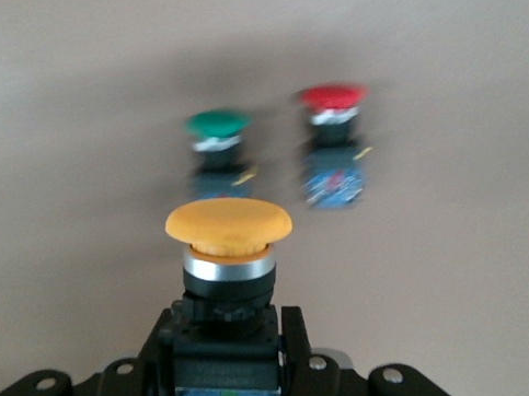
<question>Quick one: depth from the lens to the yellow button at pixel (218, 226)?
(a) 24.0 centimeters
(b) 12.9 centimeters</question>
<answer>b</answer>
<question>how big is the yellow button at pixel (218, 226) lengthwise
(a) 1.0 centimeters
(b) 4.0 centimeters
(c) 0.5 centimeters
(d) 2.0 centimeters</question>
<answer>b</answer>
